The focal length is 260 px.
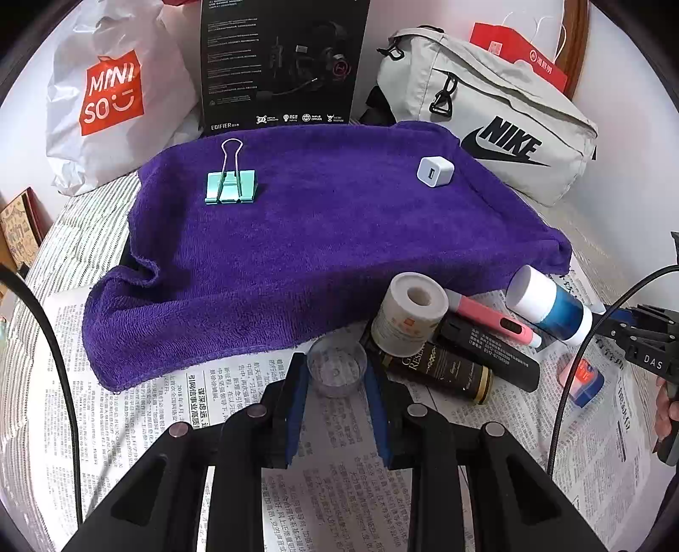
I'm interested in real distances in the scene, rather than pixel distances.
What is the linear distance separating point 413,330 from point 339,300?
0.119 ft

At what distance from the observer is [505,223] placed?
0.717 feet

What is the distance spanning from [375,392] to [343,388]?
0.075ft

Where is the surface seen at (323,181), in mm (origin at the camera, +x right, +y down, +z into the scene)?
(-11, -102, 220)

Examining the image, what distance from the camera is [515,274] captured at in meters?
0.164

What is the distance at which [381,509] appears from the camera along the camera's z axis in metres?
0.087

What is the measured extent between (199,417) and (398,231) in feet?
0.583

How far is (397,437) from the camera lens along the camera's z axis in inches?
2.78

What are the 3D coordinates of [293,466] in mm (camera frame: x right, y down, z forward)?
(-19, 77, 97)

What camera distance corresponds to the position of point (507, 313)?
0.536 feet

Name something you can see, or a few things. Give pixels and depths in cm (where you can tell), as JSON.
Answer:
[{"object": "green clip", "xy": [231, 186], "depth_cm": 18.5}, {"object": "purple towel", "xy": [297, 238], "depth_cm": 17.3}, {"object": "clear cup", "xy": [337, 368]}, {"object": "white charger", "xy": [434, 171], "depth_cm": 22.8}]

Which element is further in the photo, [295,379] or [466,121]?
[466,121]

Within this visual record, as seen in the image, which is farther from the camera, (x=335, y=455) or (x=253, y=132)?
(x=253, y=132)

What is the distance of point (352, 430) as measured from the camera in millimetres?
110

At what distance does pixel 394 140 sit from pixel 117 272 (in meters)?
0.296

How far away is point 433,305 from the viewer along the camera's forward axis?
4.29 inches

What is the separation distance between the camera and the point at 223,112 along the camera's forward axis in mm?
263
